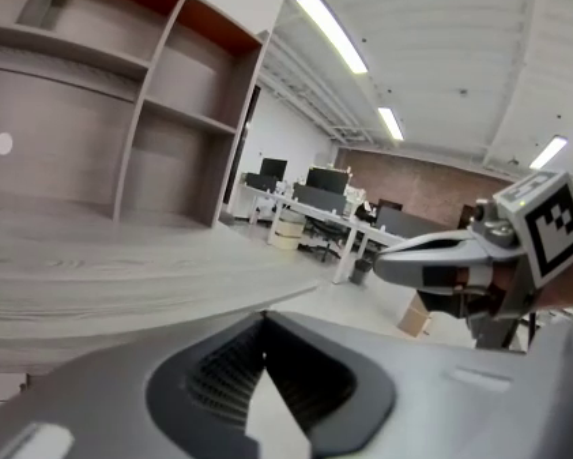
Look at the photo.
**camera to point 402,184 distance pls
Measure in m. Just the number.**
4.606

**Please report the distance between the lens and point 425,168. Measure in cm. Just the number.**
431.1

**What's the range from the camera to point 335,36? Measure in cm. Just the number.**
146.0

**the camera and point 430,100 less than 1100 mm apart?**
no

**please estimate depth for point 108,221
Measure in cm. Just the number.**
33.0

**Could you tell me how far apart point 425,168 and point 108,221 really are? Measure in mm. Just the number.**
5570

